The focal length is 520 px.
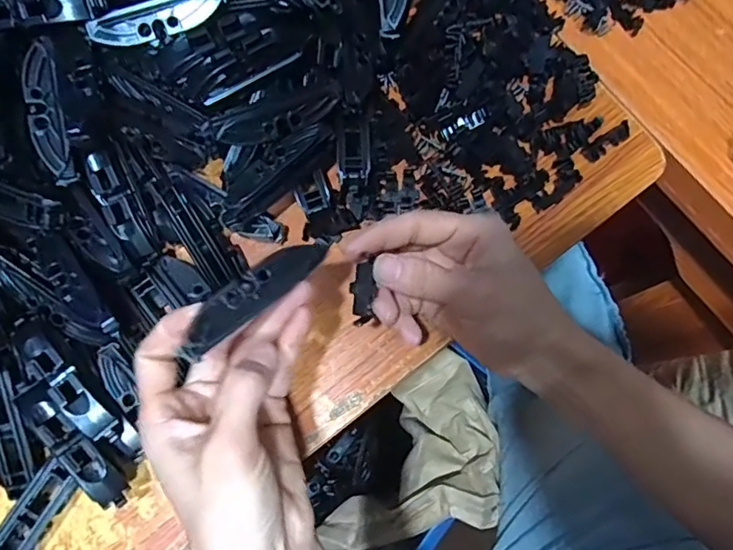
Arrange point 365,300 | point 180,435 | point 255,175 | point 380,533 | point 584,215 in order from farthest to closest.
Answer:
point 380,533 > point 584,215 > point 255,175 > point 365,300 > point 180,435

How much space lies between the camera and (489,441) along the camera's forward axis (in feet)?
1.775

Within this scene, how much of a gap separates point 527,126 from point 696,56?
0.471 feet

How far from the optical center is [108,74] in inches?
11.87

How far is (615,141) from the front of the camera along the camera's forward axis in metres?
0.341

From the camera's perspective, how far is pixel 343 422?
0.986ft

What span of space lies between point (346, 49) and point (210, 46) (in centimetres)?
7.7

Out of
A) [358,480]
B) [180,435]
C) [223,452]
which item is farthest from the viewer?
[358,480]

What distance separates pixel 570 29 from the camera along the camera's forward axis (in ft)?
1.202

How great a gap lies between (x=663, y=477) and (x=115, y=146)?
0.361m

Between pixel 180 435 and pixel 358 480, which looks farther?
pixel 358 480

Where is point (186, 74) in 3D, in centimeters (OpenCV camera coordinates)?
(-10.2, -11.3, 30.1)

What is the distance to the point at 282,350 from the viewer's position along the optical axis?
9.79 inches

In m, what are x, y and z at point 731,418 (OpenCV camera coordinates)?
(0.394, 0.155, 0.562)

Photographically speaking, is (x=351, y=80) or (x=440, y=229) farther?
(x=351, y=80)

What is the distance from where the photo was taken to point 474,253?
0.265 m

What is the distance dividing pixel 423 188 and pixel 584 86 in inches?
4.85

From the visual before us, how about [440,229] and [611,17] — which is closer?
[440,229]

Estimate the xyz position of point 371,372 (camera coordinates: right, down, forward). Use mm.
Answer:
(3, 58, 306)

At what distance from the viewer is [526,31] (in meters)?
0.349

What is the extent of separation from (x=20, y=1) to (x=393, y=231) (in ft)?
0.768

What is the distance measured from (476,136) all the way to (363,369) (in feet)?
0.532

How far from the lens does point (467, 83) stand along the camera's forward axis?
0.333 meters
